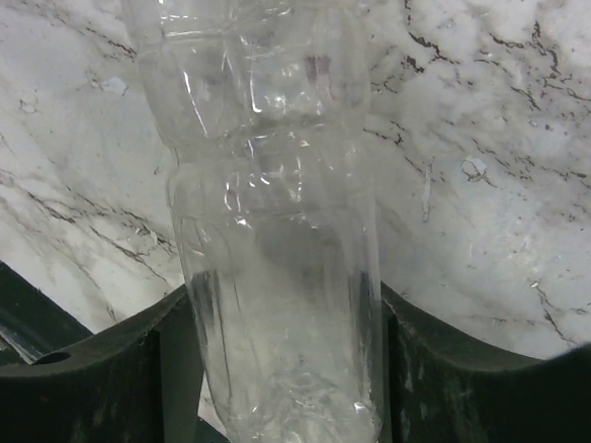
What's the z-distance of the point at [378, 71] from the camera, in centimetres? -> 12.7 cm
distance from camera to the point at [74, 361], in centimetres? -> 7.0 cm
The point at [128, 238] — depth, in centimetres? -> 19.8 cm
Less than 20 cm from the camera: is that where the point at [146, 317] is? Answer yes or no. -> yes
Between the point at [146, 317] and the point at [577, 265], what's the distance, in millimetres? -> 137 mm
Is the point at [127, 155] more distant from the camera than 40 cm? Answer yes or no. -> no
